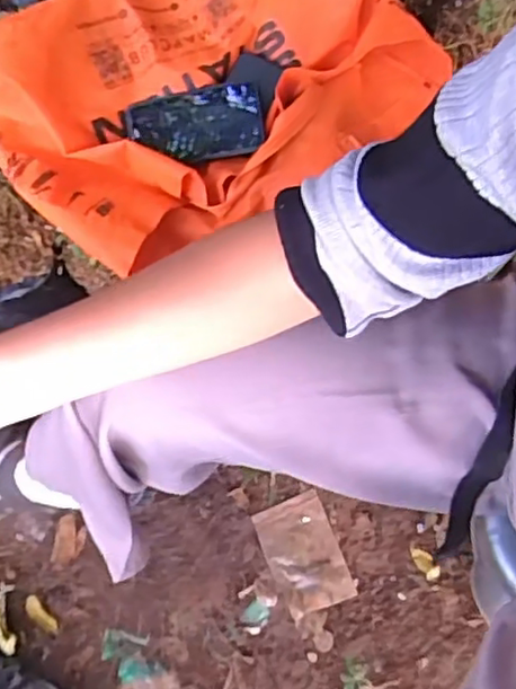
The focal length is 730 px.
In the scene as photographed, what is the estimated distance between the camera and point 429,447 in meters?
0.52

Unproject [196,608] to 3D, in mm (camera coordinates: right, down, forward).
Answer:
(-65, 277, 812)

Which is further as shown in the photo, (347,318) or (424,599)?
(424,599)

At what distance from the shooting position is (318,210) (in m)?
0.39

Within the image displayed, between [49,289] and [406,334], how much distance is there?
433 millimetres

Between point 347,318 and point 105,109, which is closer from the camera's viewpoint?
point 347,318

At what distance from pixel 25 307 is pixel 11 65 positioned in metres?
0.25

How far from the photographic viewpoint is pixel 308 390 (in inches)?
18.75

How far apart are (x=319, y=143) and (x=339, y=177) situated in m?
0.34

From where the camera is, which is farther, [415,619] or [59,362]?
[415,619]

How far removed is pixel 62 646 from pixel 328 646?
0.915 ft

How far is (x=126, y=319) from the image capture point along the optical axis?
0.41 meters

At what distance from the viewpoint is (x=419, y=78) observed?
0.72 m

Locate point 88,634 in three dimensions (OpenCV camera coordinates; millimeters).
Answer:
(-179, 303, 814)

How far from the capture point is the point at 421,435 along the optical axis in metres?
0.52

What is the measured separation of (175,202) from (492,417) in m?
0.38

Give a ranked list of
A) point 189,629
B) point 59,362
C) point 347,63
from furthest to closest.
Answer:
point 189,629 > point 347,63 > point 59,362

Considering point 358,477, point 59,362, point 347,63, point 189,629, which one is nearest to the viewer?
point 59,362

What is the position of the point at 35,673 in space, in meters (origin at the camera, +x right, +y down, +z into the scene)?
(-0.228, 0.334, 0.796)

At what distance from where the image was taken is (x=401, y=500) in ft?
1.91

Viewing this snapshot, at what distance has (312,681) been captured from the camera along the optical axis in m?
0.77

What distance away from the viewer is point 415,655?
29.50 inches

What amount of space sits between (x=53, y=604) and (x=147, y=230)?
42.6 cm
